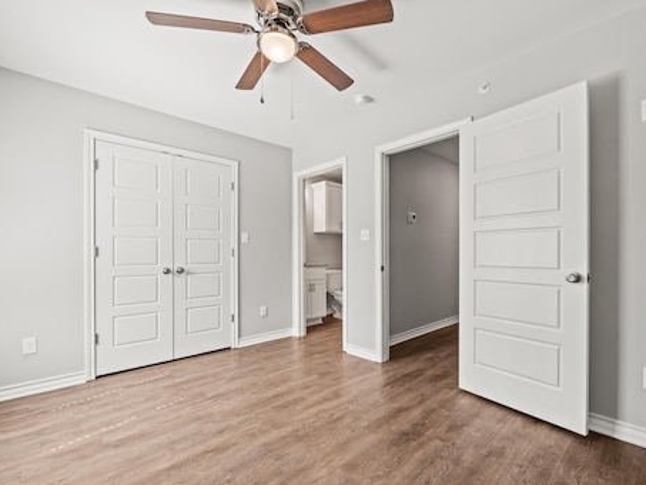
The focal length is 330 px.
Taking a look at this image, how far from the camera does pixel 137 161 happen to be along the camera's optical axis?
3324mm

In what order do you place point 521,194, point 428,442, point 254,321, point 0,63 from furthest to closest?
point 254,321, point 0,63, point 521,194, point 428,442

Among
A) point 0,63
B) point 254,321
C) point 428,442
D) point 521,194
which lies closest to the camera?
point 428,442

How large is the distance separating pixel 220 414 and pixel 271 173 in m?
2.86

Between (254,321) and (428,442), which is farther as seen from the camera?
(254,321)

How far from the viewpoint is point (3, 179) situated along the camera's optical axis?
8.91ft

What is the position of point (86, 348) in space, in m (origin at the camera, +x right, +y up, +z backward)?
(-2.03, -0.93, -2.97)

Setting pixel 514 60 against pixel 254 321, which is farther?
pixel 254 321

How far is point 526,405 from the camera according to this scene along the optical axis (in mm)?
2015

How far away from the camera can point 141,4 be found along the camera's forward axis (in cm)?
203

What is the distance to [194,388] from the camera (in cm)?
270

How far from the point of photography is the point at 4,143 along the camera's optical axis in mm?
2735

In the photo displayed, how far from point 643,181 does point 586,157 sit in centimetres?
34

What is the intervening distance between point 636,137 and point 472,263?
1.19m

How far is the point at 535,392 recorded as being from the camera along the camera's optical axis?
1.97 m

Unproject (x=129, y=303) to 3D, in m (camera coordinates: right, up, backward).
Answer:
(-1.80, -0.59, -3.22)

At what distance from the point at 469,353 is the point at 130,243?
3170 millimetres

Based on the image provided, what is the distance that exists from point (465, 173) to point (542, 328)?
1.23 m

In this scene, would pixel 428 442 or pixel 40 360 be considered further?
pixel 40 360

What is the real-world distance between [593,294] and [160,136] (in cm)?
391

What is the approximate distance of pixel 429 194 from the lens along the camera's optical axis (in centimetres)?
443

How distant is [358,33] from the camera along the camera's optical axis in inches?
85.6

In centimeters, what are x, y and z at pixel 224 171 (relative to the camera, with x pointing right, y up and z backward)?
(-109, 78, -387)
